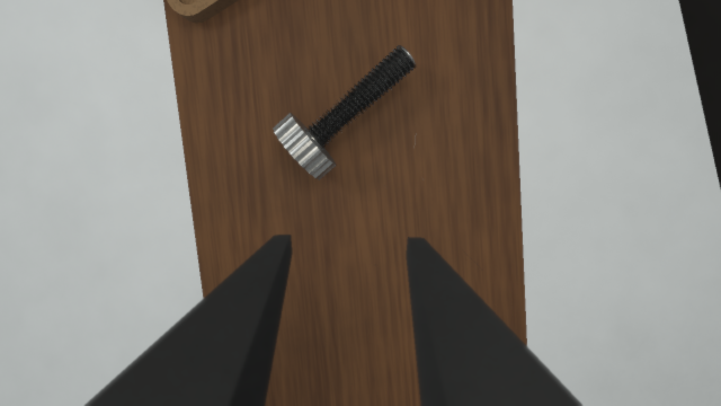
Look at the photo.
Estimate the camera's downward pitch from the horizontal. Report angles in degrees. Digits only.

83

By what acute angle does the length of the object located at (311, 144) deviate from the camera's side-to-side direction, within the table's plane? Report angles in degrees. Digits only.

41

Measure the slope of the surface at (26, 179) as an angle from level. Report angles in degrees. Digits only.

0

